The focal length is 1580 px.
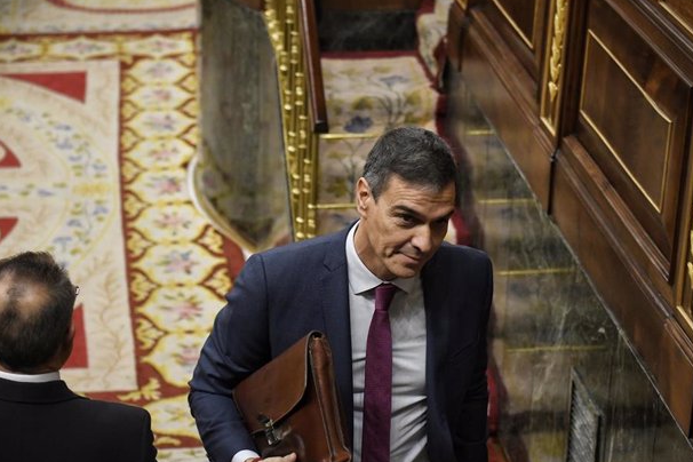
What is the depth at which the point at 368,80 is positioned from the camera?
698cm

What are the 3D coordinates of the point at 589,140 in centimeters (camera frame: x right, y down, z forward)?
(78, -29, 507)

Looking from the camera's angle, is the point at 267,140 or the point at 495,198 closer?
the point at 495,198

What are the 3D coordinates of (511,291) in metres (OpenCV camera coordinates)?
(0.63, 0.23, 6.02)

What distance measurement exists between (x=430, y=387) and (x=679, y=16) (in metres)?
1.27

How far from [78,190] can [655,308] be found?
15.8 ft

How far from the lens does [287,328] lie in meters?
3.54

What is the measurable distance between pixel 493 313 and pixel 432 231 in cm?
295

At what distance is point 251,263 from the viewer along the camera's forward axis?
3532mm

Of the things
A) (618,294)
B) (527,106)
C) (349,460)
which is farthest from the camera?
(527,106)

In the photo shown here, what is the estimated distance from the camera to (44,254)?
123 inches

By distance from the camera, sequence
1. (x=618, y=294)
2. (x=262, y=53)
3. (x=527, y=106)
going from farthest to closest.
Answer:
(x=262, y=53)
(x=527, y=106)
(x=618, y=294)

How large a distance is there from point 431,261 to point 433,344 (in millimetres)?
194

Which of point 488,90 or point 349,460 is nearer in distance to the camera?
point 349,460

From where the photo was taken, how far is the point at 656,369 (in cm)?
437

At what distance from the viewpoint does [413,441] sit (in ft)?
11.9

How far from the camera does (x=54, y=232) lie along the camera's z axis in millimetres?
8082

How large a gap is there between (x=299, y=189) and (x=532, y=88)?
4.55ft

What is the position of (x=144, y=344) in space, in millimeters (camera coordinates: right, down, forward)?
(-910, 513, 7115)

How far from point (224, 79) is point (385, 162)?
16.3 feet

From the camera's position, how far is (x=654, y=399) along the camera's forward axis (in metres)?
4.53

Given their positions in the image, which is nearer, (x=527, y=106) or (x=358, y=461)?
(x=358, y=461)

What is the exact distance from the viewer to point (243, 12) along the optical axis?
7871 millimetres
